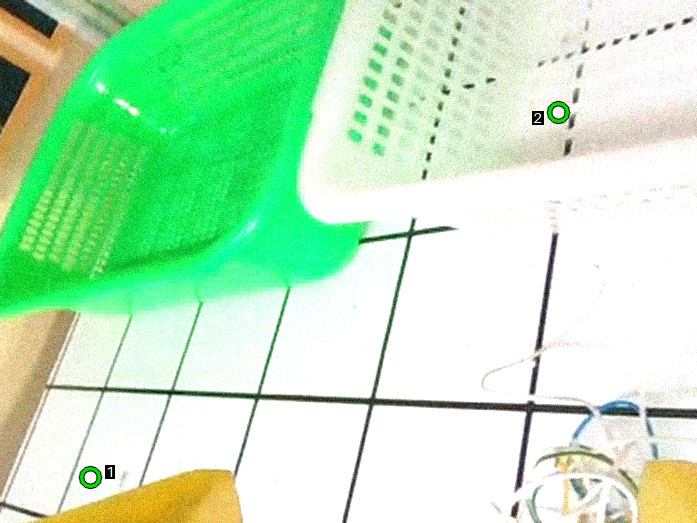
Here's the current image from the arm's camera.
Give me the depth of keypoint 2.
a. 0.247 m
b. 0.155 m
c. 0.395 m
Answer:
c
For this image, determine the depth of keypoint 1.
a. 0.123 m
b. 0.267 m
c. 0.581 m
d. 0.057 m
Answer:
c
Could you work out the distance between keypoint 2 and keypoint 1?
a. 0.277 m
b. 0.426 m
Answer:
b
